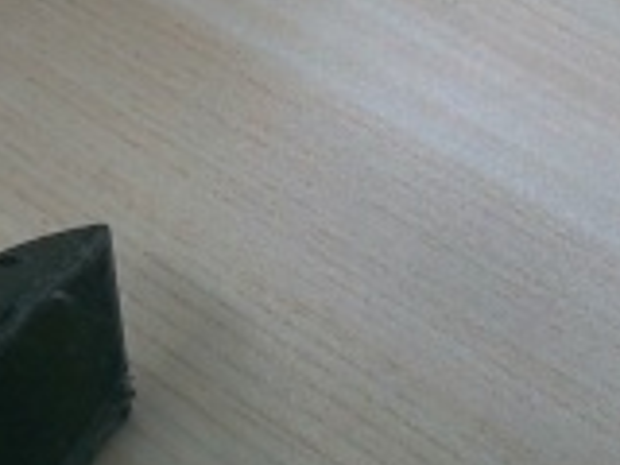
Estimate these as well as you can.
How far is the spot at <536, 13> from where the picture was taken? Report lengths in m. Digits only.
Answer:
0.120
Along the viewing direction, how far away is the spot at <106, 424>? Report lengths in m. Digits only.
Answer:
0.086
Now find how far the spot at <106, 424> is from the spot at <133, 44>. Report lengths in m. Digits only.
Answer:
0.061
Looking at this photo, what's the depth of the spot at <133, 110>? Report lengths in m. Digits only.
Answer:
0.121
